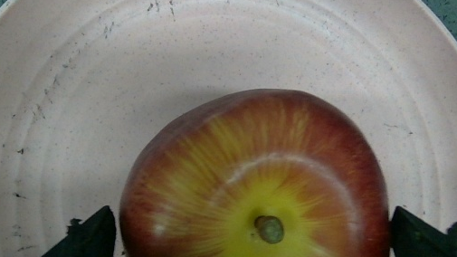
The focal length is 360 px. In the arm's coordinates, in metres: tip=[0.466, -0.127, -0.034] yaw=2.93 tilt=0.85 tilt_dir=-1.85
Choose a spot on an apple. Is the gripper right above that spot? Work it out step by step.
Apple: at (255, 221)
Where the gripper would land: (250, 219)
Offset right in the picture ~ -0.003 m
Offset up in the picture ~ -0.003 m
Picture right, in the arm's axes = (cos(yaw), sin(yaw)) = (cos(2.93), sin(2.93)) = (-0.978, 0.210)
Picture up, in the arm's axes = (-sin(yaw), cos(yaw)) = (-0.210, -0.978)
Move = offset right * picture right + offset up * picture up = -0.003 * (-0.978, 0.210) + (-0.003) * (-0.210, -0.978) = (0.004, 0.002) m
Goal = tip + move = (0.466, -0.127) + (0.004, 0.002) = (0.470, -0.125) m
Length of the move = sqrt(0.004**2 + 0.002**2) = 0.004 m
Lined up (within 0.02 m)? 0.004 < 0.02, so yes
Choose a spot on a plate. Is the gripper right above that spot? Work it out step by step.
Plate: at (147, 25)
Where the gripper would land: (250, 219)
Offset right in the picture ~ -0.039 m
Offset up in the picture ~ 0.090 m
Picture right, in the arm's axes = (cos(yaw), sin(yaw)) = (cos(2.93), sin(2.93)) = (-0.978, 0.210)
Picture up, in the arm's axes = (-sin(yaw), cos(yaw)) = (-0.210, -0.978)
Move = offset right * picture right + offset up * picture up = -0.039 * (-0.978, 0.210) + 0.090 * (-0.210, -0.978) = (0.019, -0.096) m
Goal = tip + move = (0.466, -0.127) + (0.019, -0.096) = (0.485, -0.223) m
Length of the move = sqrt(0.019**2 + (-0.096)**2) = 0.098 m
Lined up (within 0.02 m)? 0.098 >= 0.02, so no
